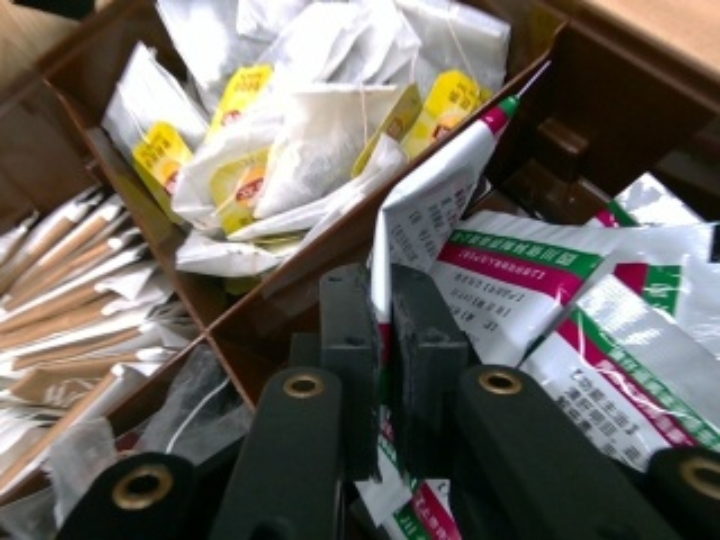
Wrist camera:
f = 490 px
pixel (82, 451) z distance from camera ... 12 cm
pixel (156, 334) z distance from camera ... 13 cm
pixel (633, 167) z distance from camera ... 14 cm
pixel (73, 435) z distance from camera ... 12 cm
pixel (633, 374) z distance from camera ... 10 cm
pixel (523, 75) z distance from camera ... 13 cm
